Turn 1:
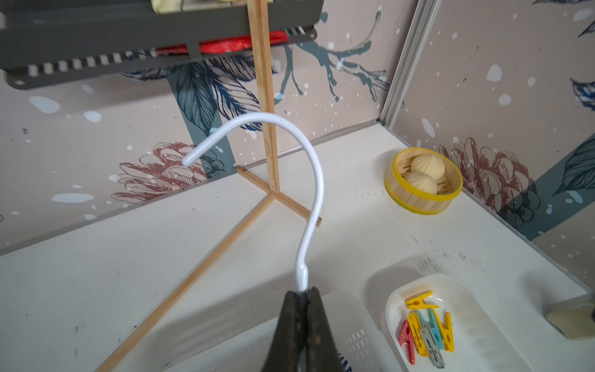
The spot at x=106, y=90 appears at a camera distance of 39.6 cm.
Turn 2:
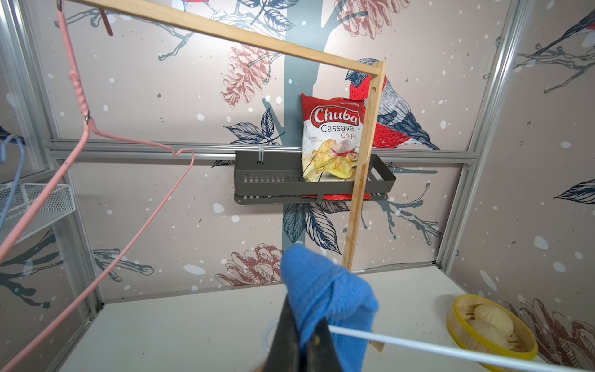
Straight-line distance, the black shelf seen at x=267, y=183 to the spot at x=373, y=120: 24.9 cm.
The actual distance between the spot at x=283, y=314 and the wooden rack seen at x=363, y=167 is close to 41.8 cm.
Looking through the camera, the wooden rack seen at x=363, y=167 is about 46.0 cm away.
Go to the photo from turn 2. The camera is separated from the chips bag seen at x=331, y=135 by 53.6 cm.
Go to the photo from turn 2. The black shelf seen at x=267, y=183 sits 44.8 cm from the camera.
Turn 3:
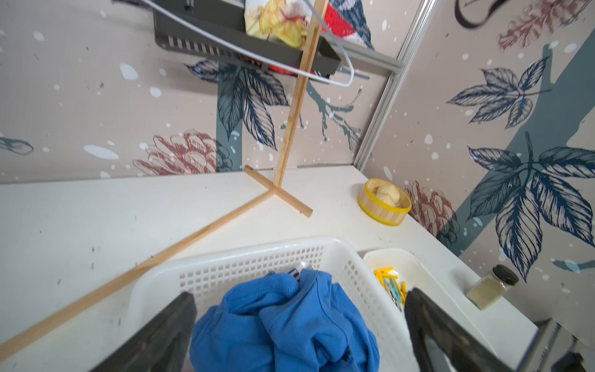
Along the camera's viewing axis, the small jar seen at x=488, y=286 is 48.2 cm out.
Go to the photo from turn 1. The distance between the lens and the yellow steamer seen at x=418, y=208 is 50.4 cm.
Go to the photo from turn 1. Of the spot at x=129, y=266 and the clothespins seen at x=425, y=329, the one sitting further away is the spot at x=129, y=266.
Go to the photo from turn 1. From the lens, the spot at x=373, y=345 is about 26.6 cm away.
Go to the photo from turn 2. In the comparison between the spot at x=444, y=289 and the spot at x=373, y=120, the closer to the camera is the spot at x=373, y=120.
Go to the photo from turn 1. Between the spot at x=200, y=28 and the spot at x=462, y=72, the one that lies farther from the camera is the spot at x=462, y=72.
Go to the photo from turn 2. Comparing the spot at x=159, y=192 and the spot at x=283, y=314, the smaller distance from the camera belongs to the spot at x=283, y=314.
